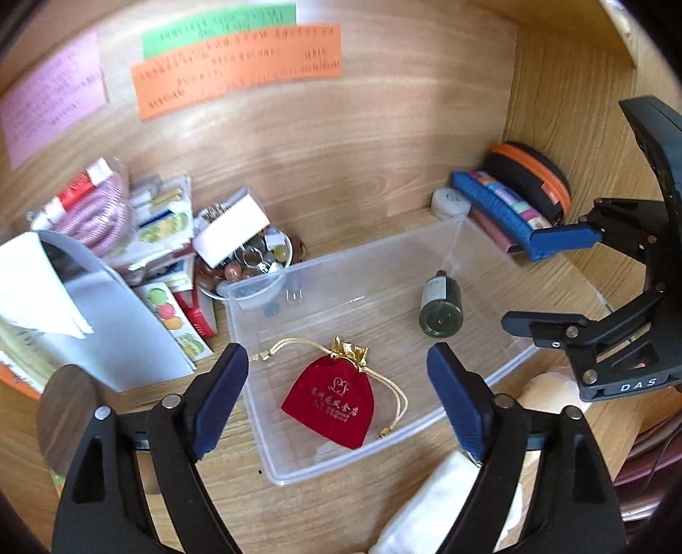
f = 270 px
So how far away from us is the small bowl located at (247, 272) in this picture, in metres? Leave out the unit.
0.245

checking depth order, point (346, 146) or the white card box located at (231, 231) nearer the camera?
white card box located at (231, 231)

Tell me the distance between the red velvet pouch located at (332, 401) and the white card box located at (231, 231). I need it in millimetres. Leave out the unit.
170

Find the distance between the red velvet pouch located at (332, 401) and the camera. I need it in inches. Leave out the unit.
7.9

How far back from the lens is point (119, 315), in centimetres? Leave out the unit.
15.8

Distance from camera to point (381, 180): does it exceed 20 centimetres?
Yes

